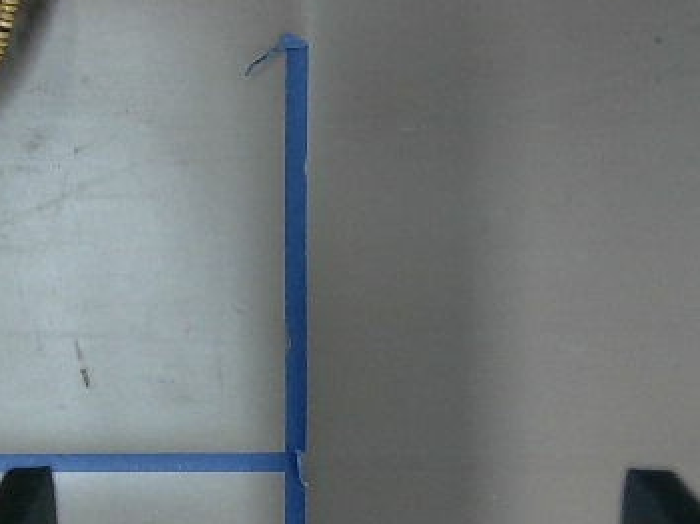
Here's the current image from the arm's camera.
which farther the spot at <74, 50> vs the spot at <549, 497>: spot at <549, 497>
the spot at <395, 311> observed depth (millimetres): 444
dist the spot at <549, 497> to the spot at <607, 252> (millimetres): 126
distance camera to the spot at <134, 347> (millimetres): 437
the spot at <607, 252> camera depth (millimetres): 445
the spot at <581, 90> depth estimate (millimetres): 422
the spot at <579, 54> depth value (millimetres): 417
